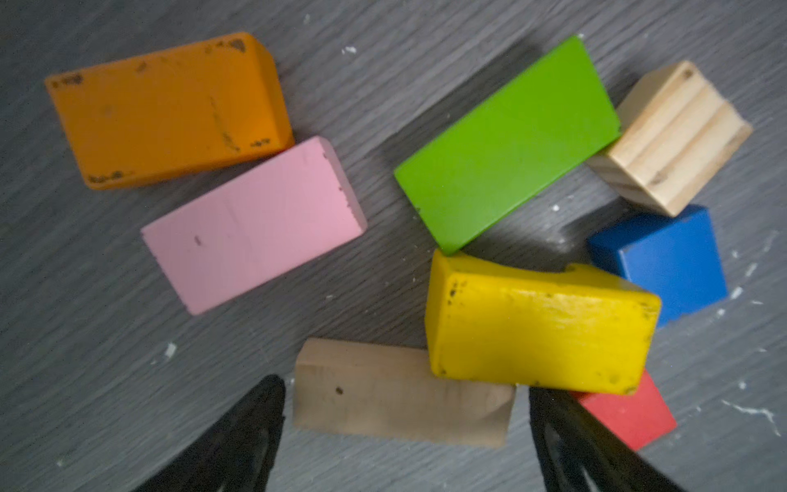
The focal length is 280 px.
> Is the pink wooden block at 285,212 within 5 cm of the gripper's line of approach?
No.
> Forward distance along the gripper's pointing direction, fingertips to the orange block at 176,111?
2.2 cm.
> For the next grasp on the orange block at 176,111, shift left or shift right?
Left.
> Per the end effector's camera, does it need to go up or down to point at the orange block at 176,111?
Up.
> Work out how far the pink wooden block at 285,212 is from the camera's viewpoint.
8.1 cm.
